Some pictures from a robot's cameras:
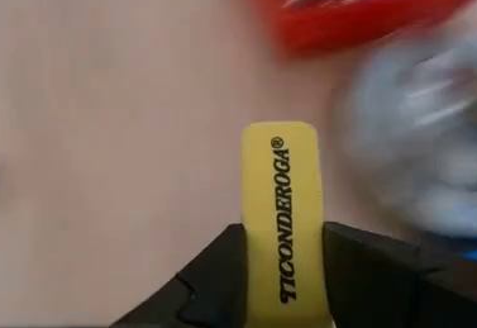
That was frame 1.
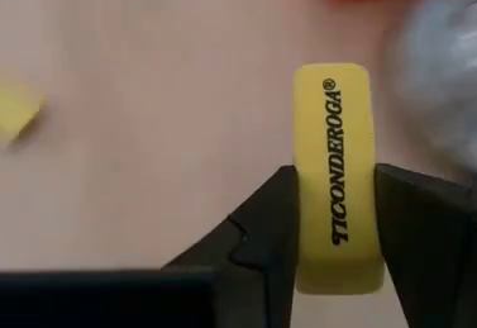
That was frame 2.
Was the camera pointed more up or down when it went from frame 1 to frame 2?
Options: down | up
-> down
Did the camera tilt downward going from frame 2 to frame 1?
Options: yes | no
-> no
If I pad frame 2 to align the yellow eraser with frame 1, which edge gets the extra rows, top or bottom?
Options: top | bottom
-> top
